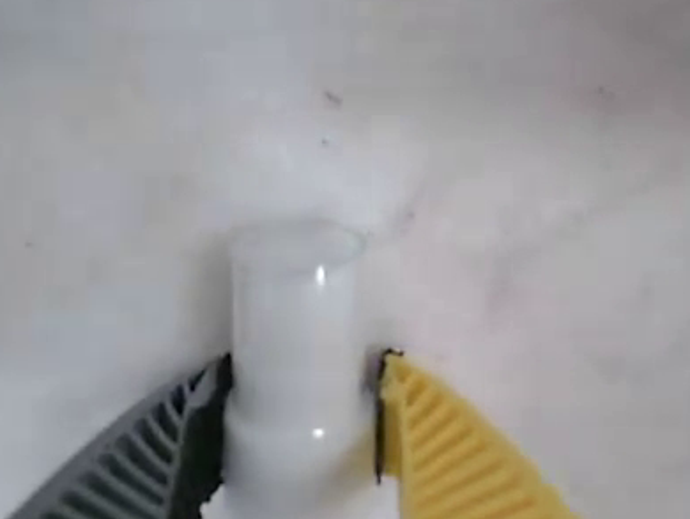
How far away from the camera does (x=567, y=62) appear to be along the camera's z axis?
13.3 cm

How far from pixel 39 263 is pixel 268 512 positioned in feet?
0.209

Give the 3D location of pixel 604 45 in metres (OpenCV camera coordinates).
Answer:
(0.042, -0.035, 0.131)

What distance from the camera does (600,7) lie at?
5.10 inches

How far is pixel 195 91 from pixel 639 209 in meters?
0.079

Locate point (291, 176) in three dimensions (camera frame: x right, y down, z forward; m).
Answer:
(-0.010, -0.015, 0.142)

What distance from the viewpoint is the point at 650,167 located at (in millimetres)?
138

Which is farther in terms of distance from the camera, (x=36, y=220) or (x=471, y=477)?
(x=36, y=220)

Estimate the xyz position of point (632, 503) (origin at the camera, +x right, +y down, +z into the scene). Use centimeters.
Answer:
(5.7, 4.8, 16.0)

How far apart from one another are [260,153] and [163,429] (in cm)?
5.1

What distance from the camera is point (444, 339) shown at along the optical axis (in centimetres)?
15.2

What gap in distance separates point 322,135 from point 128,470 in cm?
6.6

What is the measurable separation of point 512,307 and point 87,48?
0.289ft

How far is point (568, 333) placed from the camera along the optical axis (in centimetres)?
14.9

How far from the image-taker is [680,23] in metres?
0.129

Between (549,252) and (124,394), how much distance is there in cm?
8.5

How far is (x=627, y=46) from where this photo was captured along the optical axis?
0.131 metres

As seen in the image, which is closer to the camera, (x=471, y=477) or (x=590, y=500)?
(x=471, y=477)

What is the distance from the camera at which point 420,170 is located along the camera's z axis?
141mm

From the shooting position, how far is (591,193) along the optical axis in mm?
140
